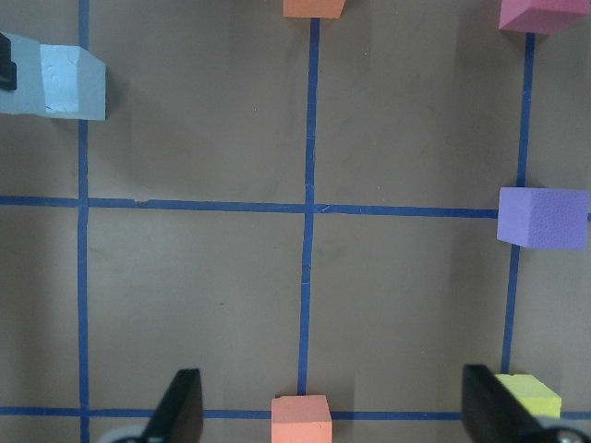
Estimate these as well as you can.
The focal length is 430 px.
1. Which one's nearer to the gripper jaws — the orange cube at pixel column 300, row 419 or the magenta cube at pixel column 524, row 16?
My pick is the orange cube.
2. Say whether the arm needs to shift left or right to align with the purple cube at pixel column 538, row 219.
It's right for the purple cube at pixel column 538, row 219.
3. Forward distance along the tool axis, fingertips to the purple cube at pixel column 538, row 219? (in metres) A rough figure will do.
I'd say 0.27 m.
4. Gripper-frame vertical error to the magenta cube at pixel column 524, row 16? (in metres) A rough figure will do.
You'd move 0.23 m up.
